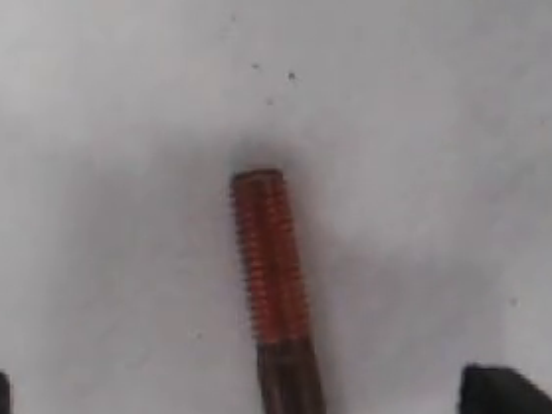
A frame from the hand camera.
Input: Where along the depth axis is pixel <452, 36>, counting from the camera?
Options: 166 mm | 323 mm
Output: 166 mm
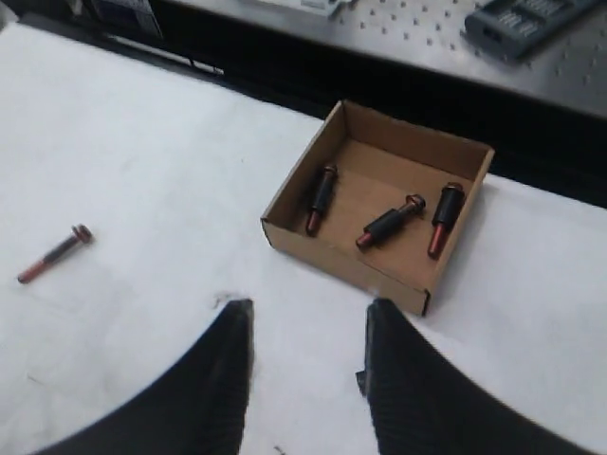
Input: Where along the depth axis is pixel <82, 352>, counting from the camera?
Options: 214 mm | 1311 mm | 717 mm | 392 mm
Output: 392 mm
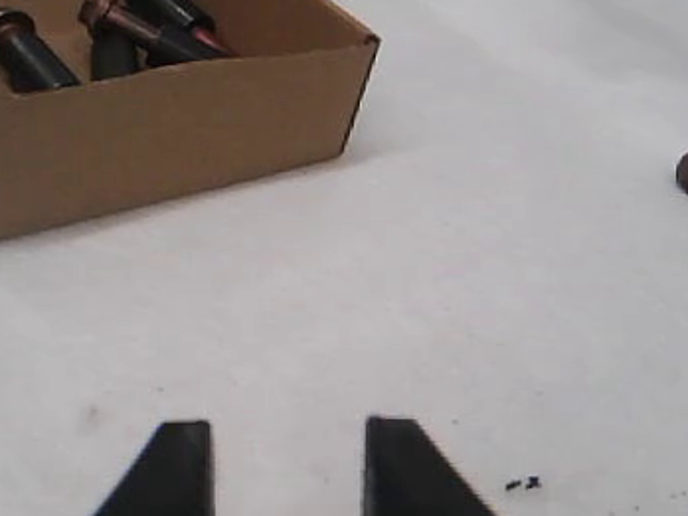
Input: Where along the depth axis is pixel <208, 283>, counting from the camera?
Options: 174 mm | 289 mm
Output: 289 mm
